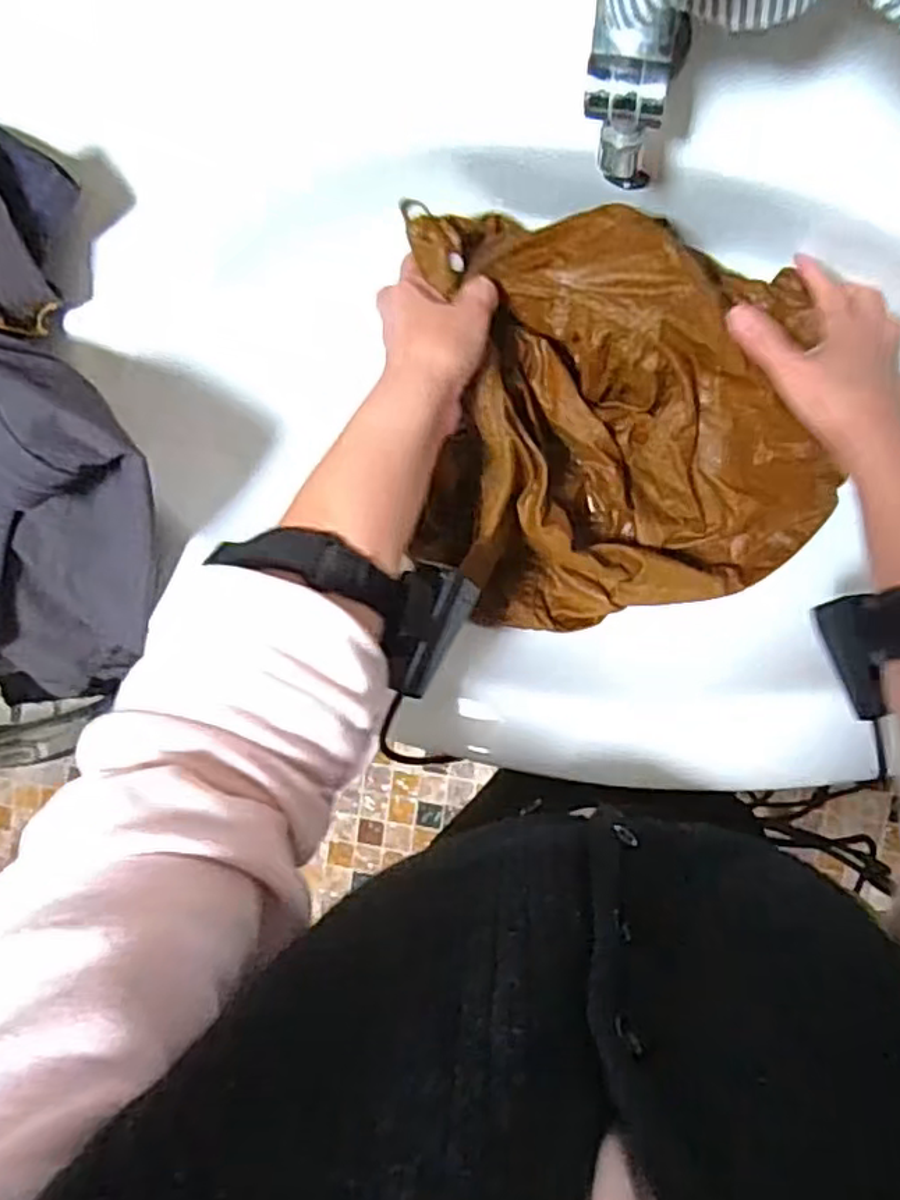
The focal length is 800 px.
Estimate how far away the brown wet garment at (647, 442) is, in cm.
52.5
